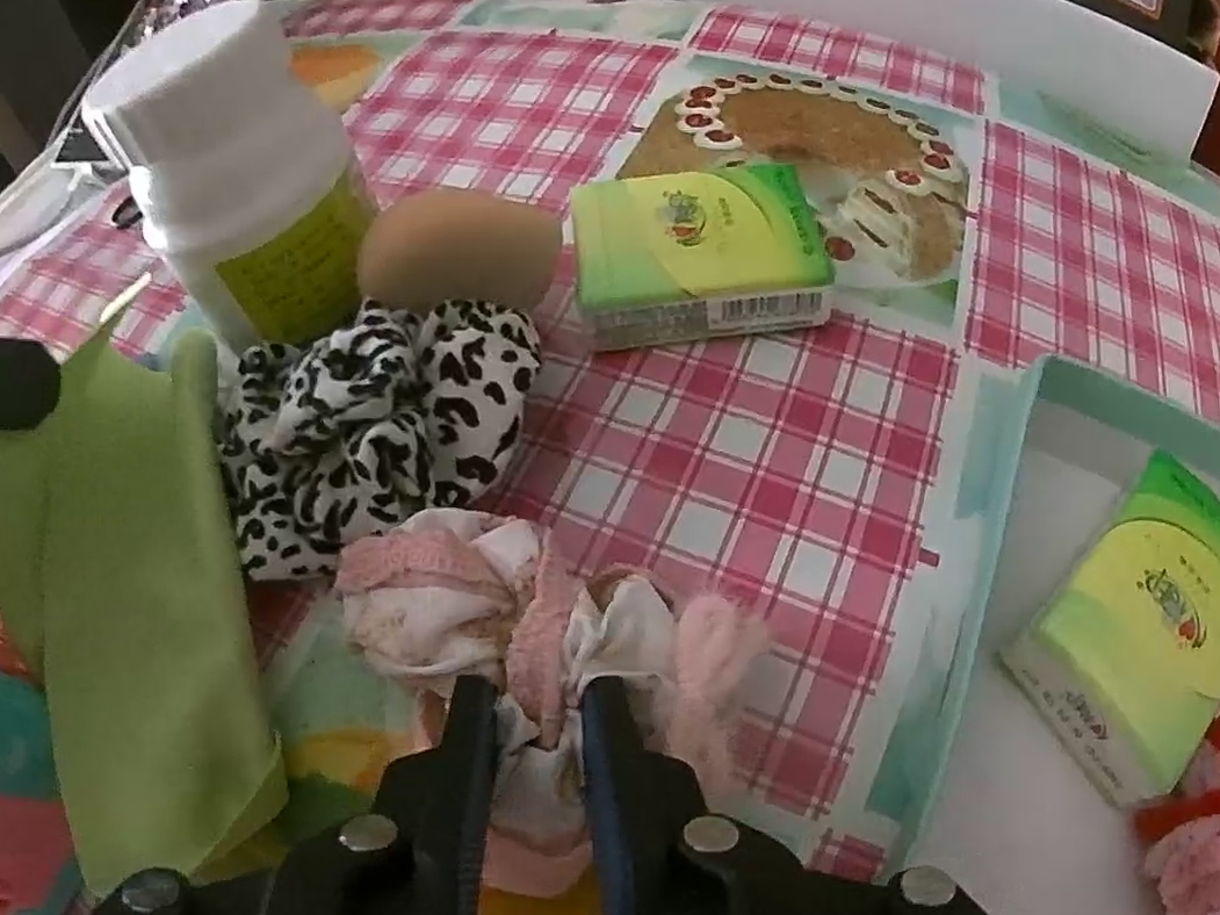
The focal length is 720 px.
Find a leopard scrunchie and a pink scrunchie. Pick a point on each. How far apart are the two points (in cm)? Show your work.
Leopard scrunchie: at (366, 424), depth ≈ 14.5 cm
Pink scrunchie: at (505, 610), depth ≈ 13.1 cm
Gap across the image ≈ 4.7 cm
Depth gap = 14.5 - 13.1 = 1.4 cm
Total distance = sqrt(gap across the image^2 + depth gap^2) = sqrt(4.7^2 + 1.4^2) = 4.9 cm
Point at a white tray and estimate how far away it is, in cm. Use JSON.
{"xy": [1097, 447], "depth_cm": 12.9}
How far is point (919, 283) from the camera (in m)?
0.173
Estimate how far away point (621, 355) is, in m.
0.183
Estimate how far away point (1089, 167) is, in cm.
18.1
